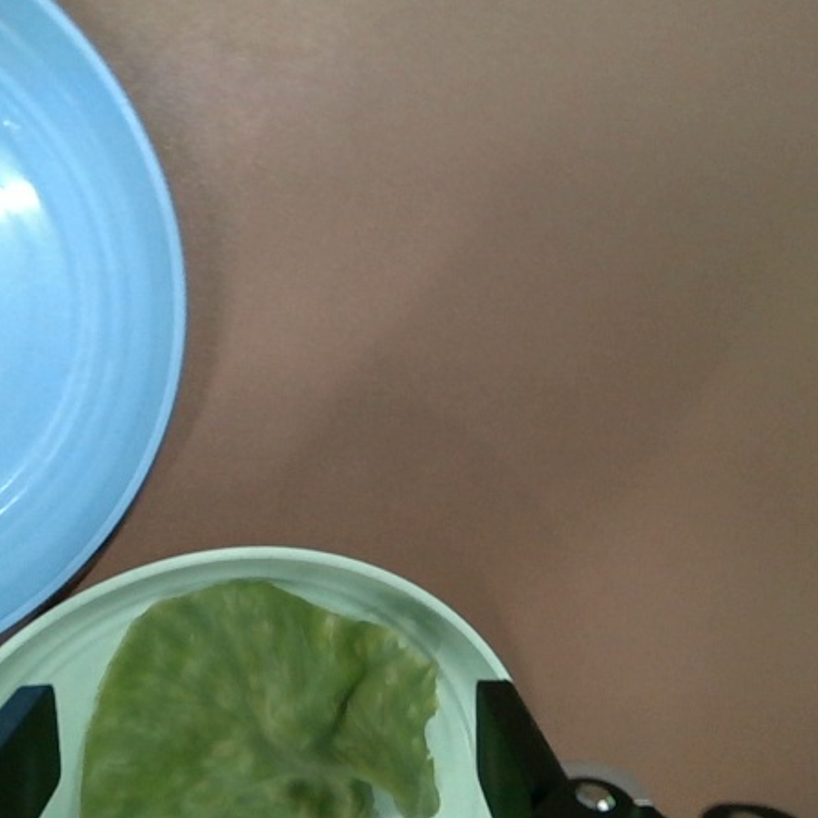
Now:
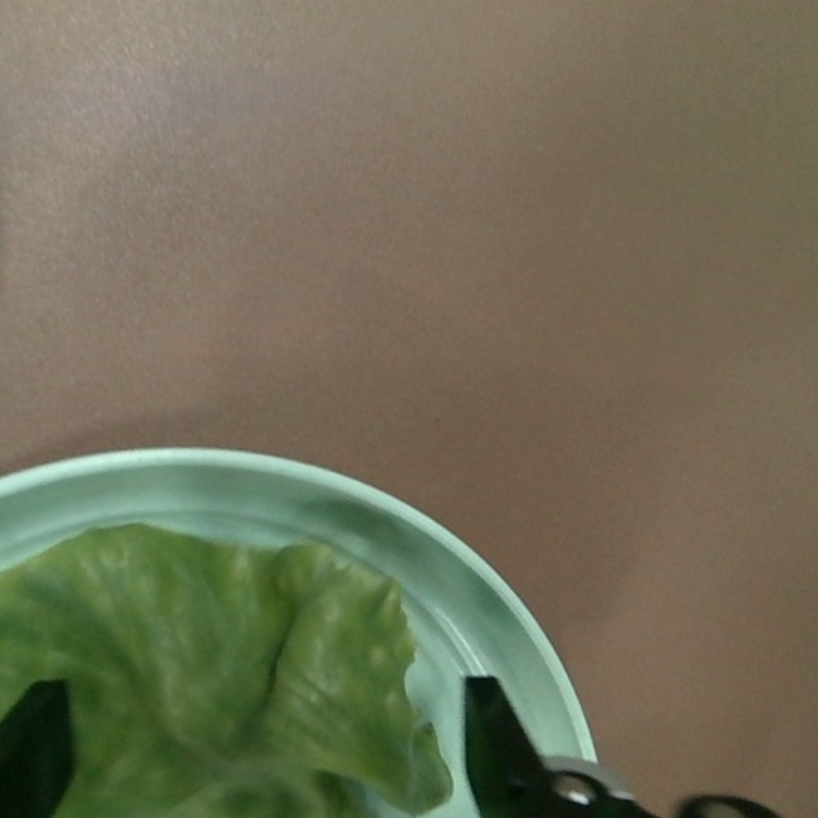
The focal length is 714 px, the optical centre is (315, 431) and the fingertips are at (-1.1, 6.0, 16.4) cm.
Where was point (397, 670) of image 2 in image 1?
[423, 721]
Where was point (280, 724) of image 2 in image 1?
[344, 746]
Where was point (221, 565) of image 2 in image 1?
[315, 622]
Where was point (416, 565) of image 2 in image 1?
[445, 646]
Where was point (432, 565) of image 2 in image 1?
[458, 647]
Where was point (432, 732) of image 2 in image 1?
[433, 765]
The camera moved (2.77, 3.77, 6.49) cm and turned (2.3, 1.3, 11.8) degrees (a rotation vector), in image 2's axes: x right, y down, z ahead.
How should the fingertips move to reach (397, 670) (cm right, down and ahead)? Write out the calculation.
Same point in image 1: (423, 721)
Lens distortion: small
Without the rotation = (423, 721) rotated by (-2.3, -1.3, -11.8) degrees = (469, 726)
Disparity in x = 469 - 397 = 72 px
Pixels from centre = 469 - 315 = 154 px
Depth = (focal length · move right - pixels from centre · move ahead) / disparity = (714 · 2.77 - 154 · 6.49) / 72 = (1977.78 - 999.46) / 72 = 978.32 / 72 = 13.6 cm
Right of the camera = (x - centre x) · depth / focal length = (397 - 315) · 13.6 / 714 = 1.6 cm
Down from the camera = (y - centre y) · depth / focal length = (670 - 431) · 13.6 / 714 = 4.6 cm
From the fingertips = (right, down, depth) - fingertips = (1.6, 4.6, 13.6) - (-1.1, 6.0, 16.4) = (2.7, -1.4, -2.8) cm
Would the fingertips close on that exact spot? maybe
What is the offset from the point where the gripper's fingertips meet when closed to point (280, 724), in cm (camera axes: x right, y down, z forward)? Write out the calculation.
Same point in image 1: (344, 746)
Lens distortion: small
Without the rotation = (344, 746) rotated by (-2.3, -1.3, -11.8) degrees = (396, 769)
Disparity in x = 396 - 280 = 116 px
Pixels from centre = 396 - 315 = 81 px
Depth = (focal length · move right - pixels from centre · move ahead) / disparity = (714 · 2.77 - 81 · 6.49) / 116 = (1977.78 - 525.69) / 116 = 1452.09 / 116 = 12.5 cm
Right of the camera = (x - centre x) · depth / focal length = (280 - 315) · 12.5 / 714 = -0.6 cm
Down from the camera = (y - centre y) · depth / focal length = (724 - 431) · 12.5 / 714 = 5.1 cm
From the fingertips = (right, down, depth) - fingertips = (-0.6, 5.1, 12.5) - (-1.1, 6.0, 16.4) = (0.5, -0.9, -3.9) cm
Would the fingertips close on that exact spot? maybe
